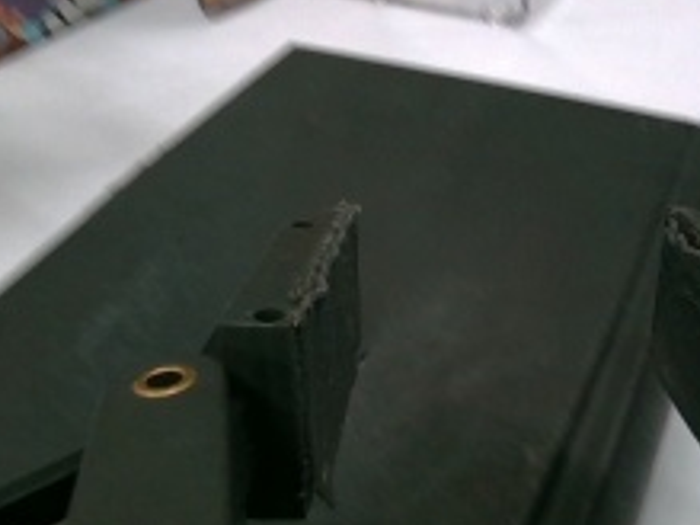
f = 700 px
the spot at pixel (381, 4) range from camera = 34 cm
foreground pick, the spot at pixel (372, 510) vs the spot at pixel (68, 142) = the spot at pixel (372, 510)
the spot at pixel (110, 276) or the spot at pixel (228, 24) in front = the spot at pixel (110, 276)
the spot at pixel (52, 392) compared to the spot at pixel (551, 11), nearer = the spot at pixel (52, 392)
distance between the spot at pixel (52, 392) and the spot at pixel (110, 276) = 3 cm
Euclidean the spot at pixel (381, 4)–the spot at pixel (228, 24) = 8 cm
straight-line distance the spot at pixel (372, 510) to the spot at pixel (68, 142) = 22 cm
